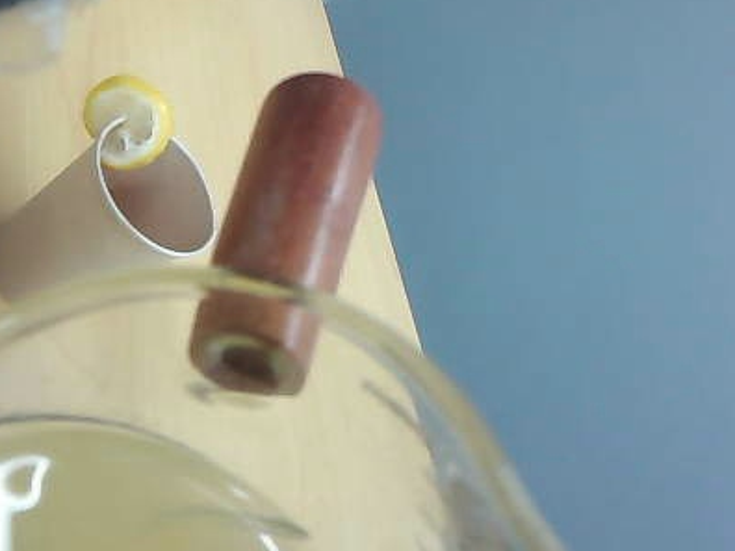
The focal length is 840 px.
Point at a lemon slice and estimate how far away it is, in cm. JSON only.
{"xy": [127, 101], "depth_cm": 39.1}
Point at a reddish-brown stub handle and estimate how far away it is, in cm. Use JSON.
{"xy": [305, 175], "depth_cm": 10.7}
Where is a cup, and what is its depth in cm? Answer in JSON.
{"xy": [99, 219], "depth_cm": 36.0}
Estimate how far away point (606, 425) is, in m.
1.682
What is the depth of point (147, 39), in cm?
63.8
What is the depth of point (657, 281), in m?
1.717
